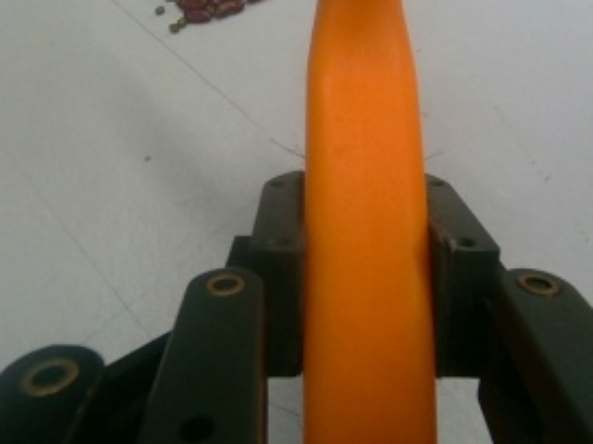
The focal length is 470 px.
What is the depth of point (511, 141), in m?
0.215
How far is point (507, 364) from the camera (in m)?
0.068
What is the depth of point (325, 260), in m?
0.082
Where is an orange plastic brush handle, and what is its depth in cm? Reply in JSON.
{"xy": [371, 384], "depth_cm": 7.5}
